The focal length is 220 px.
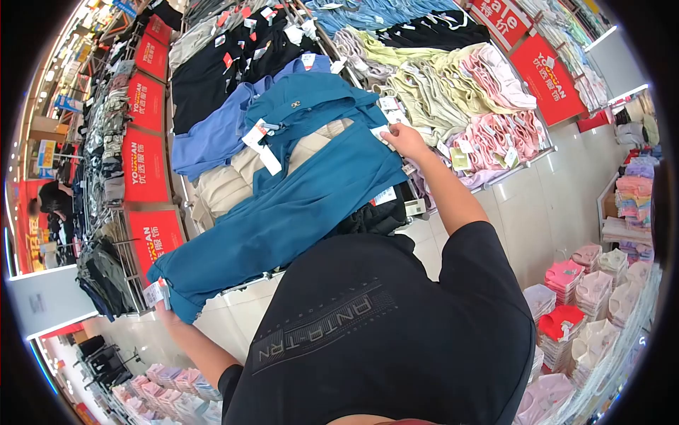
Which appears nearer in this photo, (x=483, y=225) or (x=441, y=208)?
(x=483, y=225)

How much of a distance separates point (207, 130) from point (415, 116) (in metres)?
0.764

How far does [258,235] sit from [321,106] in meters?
0.401

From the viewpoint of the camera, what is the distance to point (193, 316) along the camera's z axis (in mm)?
384

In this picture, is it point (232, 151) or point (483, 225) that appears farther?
point (232, 151)

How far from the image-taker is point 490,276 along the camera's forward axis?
0.702ft

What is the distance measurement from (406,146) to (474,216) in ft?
0.801

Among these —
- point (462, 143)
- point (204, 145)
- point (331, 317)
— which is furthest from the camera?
point (204, 145)

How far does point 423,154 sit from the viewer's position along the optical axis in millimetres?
468

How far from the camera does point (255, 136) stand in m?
0.593

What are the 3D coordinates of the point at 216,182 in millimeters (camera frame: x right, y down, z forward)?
(-474, -121, 746)

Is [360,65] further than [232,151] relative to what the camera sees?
No

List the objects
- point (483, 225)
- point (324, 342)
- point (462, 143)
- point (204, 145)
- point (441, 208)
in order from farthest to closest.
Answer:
point (204, 145) > point (462, 143) > point (441, 208) > point (483, 225) > point (324, 342)

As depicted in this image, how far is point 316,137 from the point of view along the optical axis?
1.947ft

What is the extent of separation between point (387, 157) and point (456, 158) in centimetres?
25.4

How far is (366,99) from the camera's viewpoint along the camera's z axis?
22.75 inches

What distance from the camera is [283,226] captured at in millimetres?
562

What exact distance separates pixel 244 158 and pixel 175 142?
1.195 feet

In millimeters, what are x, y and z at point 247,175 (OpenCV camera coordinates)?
(-326, -138, 721)

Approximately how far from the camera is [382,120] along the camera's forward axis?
60.1 centimetres

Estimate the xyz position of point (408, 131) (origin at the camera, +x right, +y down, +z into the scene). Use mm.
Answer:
(180, -213, 516)

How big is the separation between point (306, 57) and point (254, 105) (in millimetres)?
255

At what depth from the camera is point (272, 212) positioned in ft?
1.893
